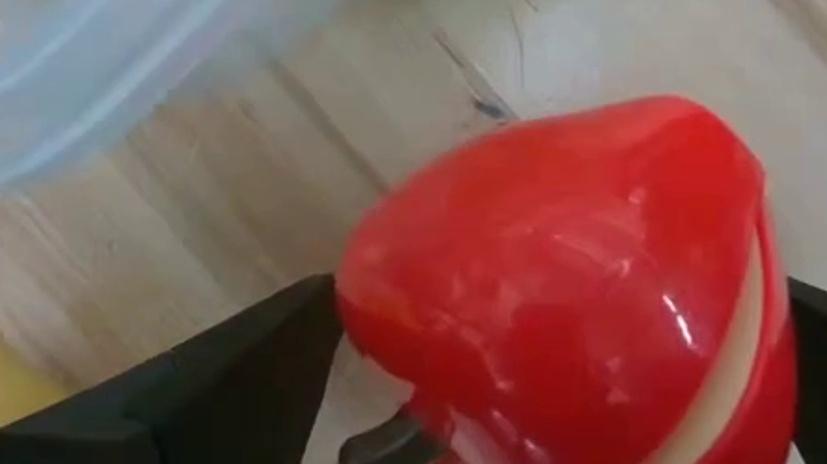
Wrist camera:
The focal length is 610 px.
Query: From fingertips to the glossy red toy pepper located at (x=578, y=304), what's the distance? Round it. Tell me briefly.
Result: Estimated at 4 centimeters.
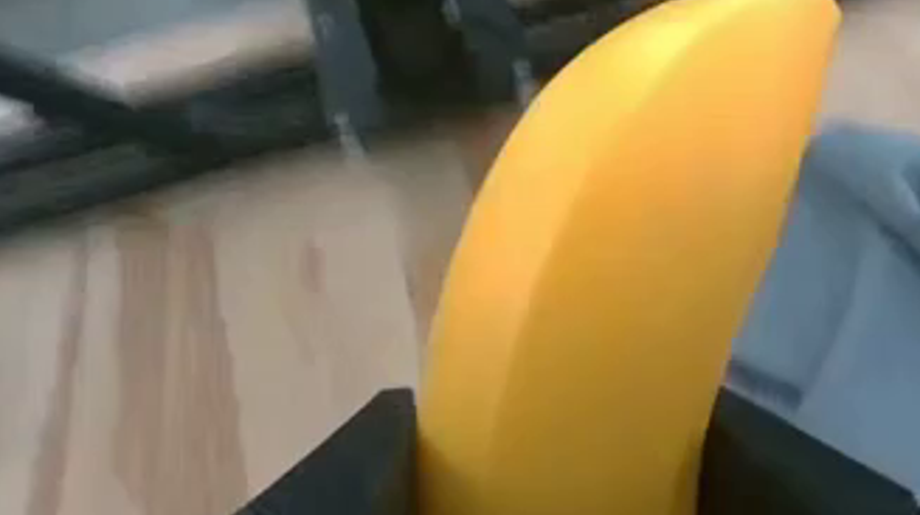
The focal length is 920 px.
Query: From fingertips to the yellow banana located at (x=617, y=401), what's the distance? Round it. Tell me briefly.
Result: Estimated at 2 centimeters.
